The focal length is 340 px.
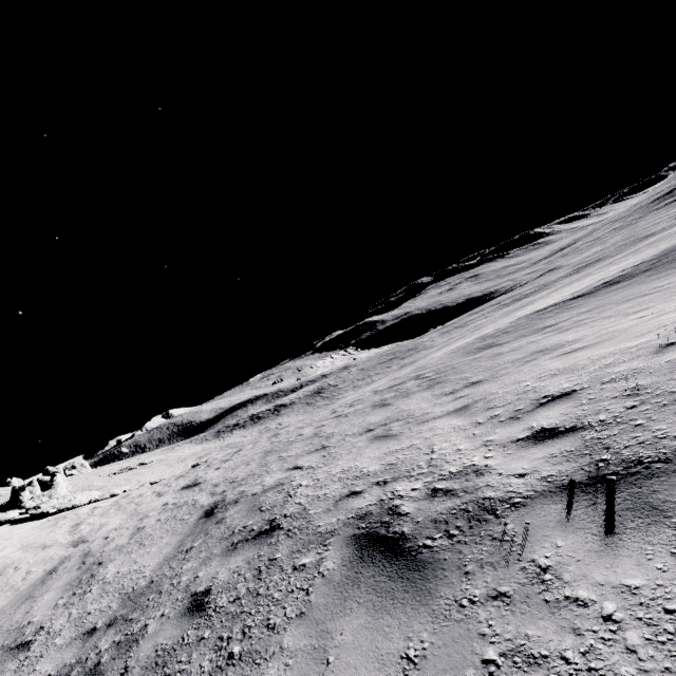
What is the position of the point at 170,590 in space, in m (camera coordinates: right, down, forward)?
(-2.21, 3.34, 4.46)

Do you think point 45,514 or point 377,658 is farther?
point 45,514

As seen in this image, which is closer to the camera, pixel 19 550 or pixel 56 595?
pixel 56 595

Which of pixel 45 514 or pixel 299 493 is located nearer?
pixel 299 493

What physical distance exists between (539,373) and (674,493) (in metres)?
4.29

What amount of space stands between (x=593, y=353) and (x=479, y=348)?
10101 mm

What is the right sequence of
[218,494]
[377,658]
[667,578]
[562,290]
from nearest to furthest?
[667,578], [377,658], [218,494], [562,290]

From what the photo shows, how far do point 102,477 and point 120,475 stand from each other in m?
4.44

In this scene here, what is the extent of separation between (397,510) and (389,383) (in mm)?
14357

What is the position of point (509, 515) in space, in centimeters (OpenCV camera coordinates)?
(121, 125, 238)

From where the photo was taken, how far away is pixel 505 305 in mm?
61500

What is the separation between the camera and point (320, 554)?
129 inches

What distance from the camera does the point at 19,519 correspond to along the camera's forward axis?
48.9ft

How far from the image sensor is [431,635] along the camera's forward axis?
184 cm

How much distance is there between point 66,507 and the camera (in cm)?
1449

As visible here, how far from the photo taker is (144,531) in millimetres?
7961

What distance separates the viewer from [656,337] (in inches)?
174

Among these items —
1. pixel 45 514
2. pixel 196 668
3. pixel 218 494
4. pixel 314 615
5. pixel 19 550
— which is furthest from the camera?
pixel 45 514

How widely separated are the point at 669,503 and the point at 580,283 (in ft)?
91.2

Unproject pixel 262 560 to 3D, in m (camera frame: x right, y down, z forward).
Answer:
(-0.86, 2.52, 3.83)

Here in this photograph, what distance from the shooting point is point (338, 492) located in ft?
14.9

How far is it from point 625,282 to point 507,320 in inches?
403

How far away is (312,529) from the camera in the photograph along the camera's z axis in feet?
12.7
